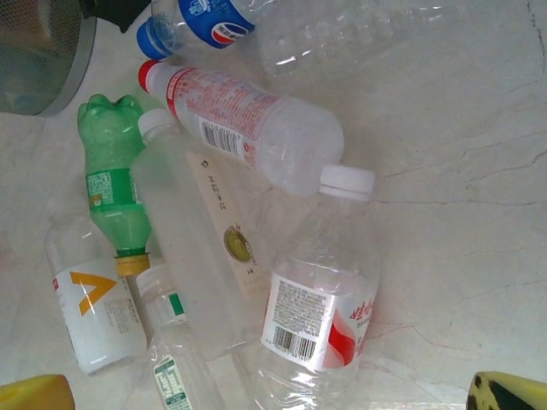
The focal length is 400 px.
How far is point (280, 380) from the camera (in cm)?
24.9
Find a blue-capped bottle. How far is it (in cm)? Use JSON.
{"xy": [182, 25], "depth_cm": 28.8}
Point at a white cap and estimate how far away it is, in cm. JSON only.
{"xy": [342, 181], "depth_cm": 23.0}
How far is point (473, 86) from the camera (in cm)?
22.7
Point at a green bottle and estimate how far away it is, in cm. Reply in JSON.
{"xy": [108, 131], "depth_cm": 34.2}
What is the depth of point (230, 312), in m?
0.276
